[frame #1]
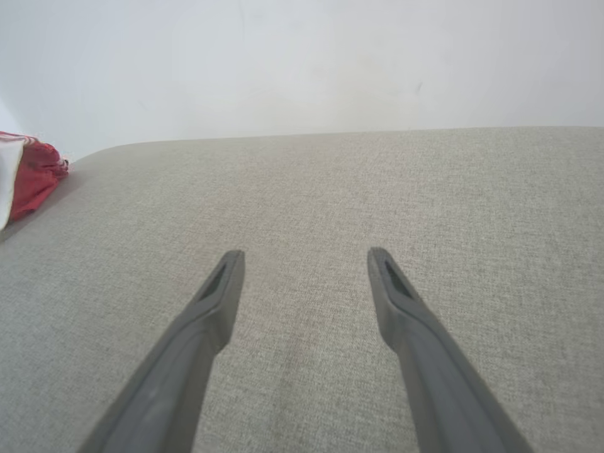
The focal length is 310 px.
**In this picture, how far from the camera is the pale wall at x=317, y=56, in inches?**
20.1 inches

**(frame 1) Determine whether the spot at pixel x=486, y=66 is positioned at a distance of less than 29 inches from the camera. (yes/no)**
yes

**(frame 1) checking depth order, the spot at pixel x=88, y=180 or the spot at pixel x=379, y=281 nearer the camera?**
the spot at pixel x=379, y=281

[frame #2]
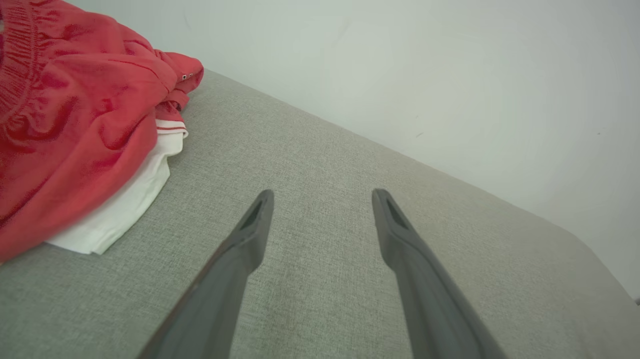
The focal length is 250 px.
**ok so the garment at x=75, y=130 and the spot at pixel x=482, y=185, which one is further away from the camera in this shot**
the spot at pixel x=482, y=185

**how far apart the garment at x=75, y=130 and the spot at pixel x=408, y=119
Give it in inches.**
23.3 inches

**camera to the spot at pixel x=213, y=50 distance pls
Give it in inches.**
21.3 inches

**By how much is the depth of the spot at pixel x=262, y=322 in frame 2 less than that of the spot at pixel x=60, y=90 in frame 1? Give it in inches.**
24.7 inches

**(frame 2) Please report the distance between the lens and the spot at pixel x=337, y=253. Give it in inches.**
8.8 inches

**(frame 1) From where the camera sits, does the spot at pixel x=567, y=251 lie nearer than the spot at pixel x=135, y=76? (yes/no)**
yes

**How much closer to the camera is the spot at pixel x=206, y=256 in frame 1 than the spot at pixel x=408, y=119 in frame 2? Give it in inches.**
14.5 inches

